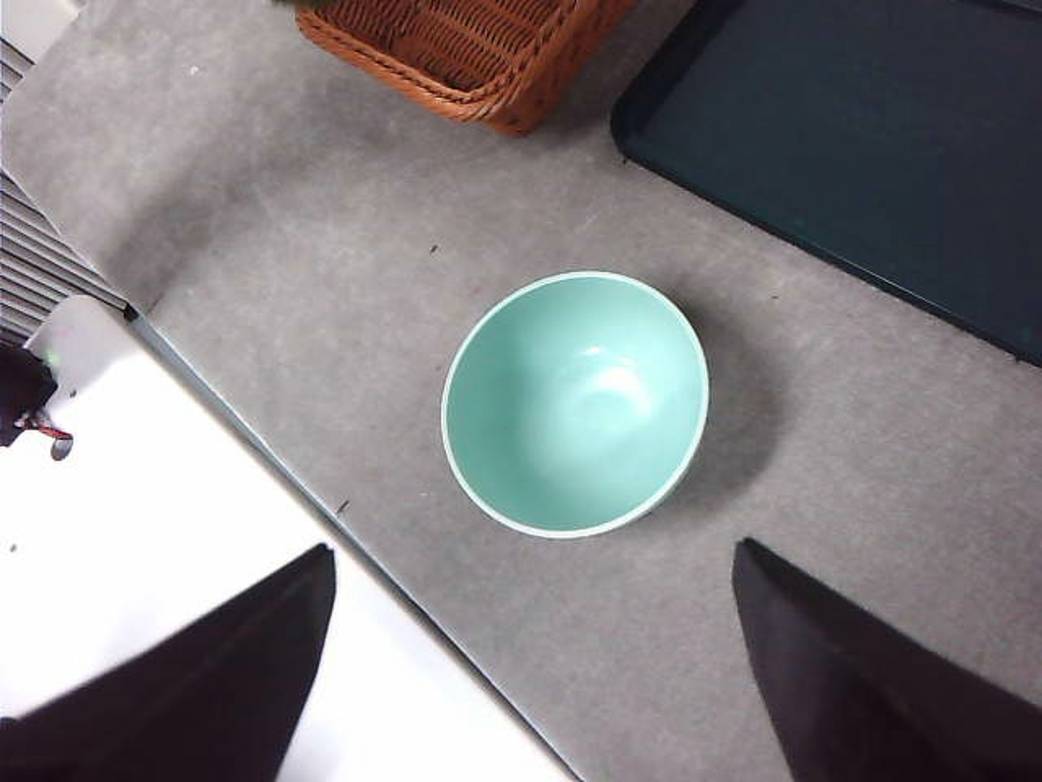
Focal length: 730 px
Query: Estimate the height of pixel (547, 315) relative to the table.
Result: Approx. 3.7 centimeters.
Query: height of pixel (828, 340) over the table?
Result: Approx. 0.0 centimeters.
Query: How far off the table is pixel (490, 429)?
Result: Approx. 2.8 centimeters.
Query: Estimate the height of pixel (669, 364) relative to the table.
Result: Approx. 2.5 centimeters.
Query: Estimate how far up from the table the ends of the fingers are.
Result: Approx. 22.1 centimeters.
